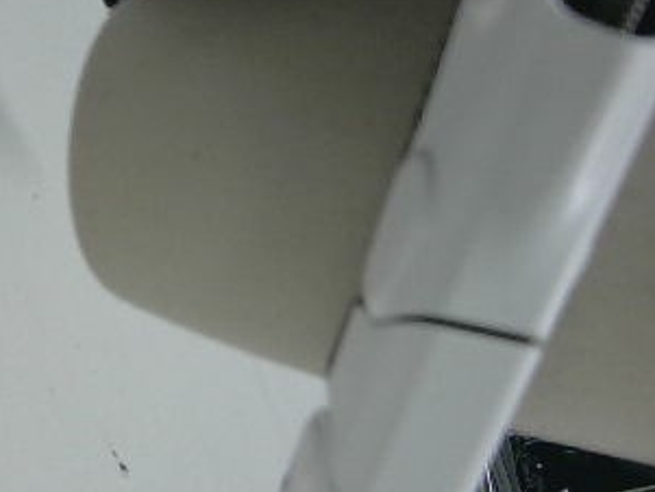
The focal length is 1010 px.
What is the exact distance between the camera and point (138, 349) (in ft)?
1.19

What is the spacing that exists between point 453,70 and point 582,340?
3.6cm

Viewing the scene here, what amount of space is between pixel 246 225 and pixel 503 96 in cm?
4.4

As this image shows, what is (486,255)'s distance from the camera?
79 mm

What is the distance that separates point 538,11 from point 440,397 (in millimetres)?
33

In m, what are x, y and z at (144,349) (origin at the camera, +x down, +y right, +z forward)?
(0.038, -0.067, 0.367)

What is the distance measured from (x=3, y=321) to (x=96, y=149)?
168 millimetres

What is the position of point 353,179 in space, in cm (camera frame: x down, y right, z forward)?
(-0.7, 0.3, 10.5)

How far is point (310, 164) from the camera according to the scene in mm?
107

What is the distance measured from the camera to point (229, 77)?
112 millimetres

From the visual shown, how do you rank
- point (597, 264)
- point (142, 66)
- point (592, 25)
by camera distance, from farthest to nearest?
point (142, 66)
point (597, 264)
point (592, 25)

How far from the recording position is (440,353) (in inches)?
3.27

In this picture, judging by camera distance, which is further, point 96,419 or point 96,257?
point 96,419

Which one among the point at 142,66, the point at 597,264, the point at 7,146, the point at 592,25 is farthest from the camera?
the point at 7,146

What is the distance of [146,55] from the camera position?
11.9cm

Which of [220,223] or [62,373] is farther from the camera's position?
[62,373]

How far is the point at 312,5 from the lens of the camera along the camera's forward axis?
11.1cm

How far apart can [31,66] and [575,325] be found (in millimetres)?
271

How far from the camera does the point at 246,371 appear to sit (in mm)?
484

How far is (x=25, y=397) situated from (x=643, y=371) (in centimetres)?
21.0

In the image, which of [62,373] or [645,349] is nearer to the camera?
[645,349]

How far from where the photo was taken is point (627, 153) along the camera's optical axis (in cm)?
7.6

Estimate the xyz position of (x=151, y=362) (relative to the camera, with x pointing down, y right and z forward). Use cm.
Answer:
(4.3, -6.5, 37.1)
